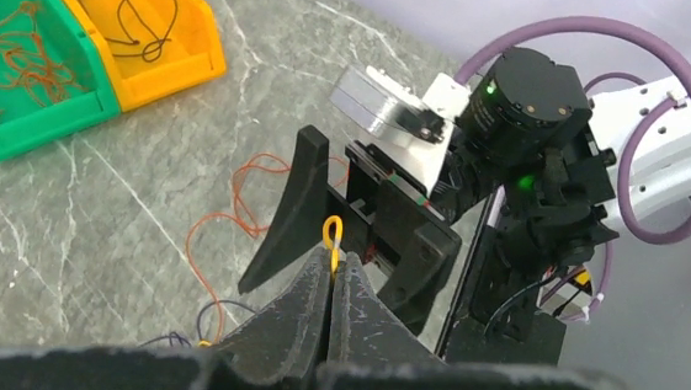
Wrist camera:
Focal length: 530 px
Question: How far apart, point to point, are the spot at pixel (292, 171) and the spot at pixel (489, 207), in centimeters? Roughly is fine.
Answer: 35

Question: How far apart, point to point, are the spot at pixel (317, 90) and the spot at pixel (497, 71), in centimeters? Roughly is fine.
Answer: 36

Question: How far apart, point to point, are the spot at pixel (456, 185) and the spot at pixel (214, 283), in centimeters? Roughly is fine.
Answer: 26

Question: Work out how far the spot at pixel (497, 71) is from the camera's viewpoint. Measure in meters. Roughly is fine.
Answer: 0.31

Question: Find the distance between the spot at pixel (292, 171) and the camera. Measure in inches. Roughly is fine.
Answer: 14

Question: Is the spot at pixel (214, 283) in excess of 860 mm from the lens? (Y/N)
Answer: N

